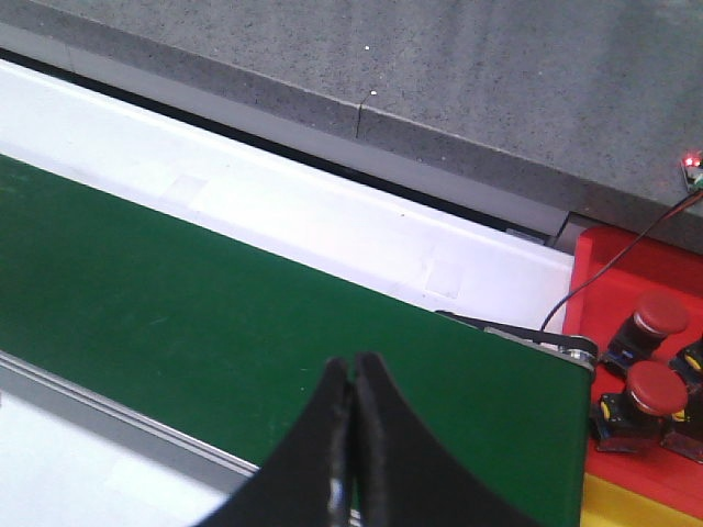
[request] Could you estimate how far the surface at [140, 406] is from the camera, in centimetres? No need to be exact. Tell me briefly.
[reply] Measured from the camera, the surface at [140, 406] is 32cm away.
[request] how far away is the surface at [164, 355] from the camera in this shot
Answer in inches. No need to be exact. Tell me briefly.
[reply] The surface at [164, 355] appears at a camera distance of 14in.
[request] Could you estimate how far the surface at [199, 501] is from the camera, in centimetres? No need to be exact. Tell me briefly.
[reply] The distance between the lens and the surface at [199, 501] is 36cm.
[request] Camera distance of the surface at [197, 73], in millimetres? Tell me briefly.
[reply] The surface at [197, 73] has a depth from the camera of 563mm.
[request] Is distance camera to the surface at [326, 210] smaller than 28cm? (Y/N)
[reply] N
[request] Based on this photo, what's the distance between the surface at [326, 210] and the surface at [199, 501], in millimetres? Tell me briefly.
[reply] The actual distance between the surface at [326, 210] and the surface at [199, 501] is close to 293mm.
